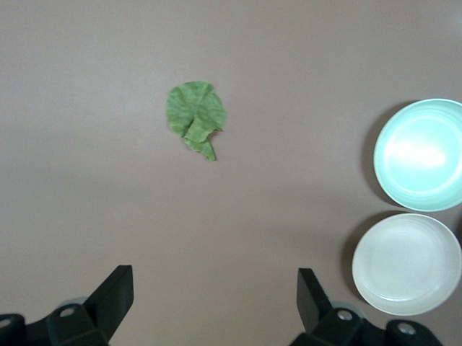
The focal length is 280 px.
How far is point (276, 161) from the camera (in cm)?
52.6
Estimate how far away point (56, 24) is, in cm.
50.8
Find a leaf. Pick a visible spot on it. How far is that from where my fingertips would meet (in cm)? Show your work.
Where the fingertips would meet: at (215, 281), depth ≈ 16.4 cm
Leaf: at (195, 116), depth ≈ 51.1 cm
Ahead = object depth - fingertip depth = 51.1 - 16.4 = 34.7 cm
Right of the fingertips ≈ -5.8 cm
Down from the fingertips ≈ -17.1 cm
Distance = sqrt(ahead^2 + right^2 + down^2) = sqrt(34.7^2 + (-5.8)^2 + (-17.1)^2) = 39.1 cm
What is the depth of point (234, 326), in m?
0.571
